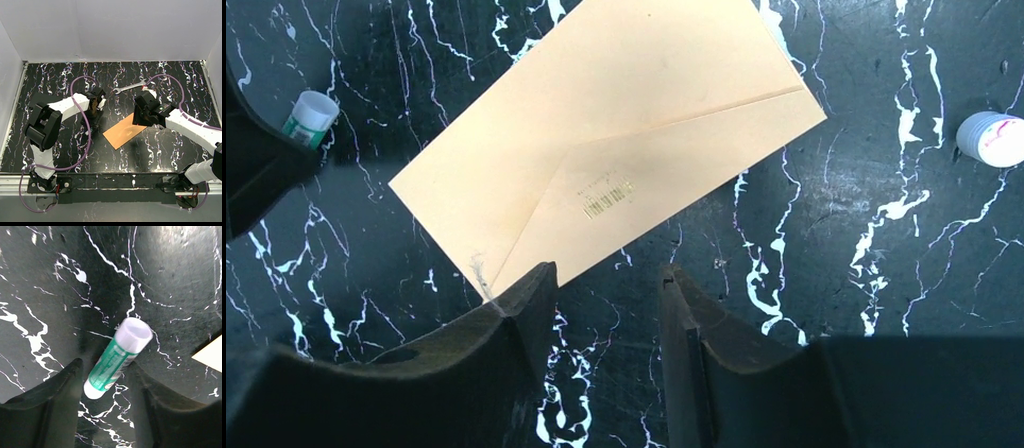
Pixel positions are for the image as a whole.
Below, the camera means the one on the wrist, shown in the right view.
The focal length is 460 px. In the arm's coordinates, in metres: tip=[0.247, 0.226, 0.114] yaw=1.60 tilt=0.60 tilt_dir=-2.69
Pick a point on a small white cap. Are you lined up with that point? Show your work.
Small white cap: at (996, 137)
Spot straight below the gripper: (661, 194)
Error right in the image ~ 0.137 m
Error up in the image ~ 0.038 m
Image right, in the arm's axes = (cos(yaw), sin(yaw)) = (cos(1.60), sin(1.60)) = (-0.029, 1.000)
Image up, in the arm's axes = (-sin(yaw), cos(yaw)) = (-1.000, -0.029)
Move = error right * image right + error up * image up = 0.137 * (-0.029, 1.000) + 0.038 * (-1.000, -0.029) = (-0.042, 0.136) m
New position = tip + move = (0.247, 0.226) + (-0.042, 0.136) = (0.205, 0.362) m
Distance to move = sqrt((-0.042)**2 + 0.136**2) = 0.142 m
Lined up (within 0.02 m)? 0.142 >= 0.02, so no
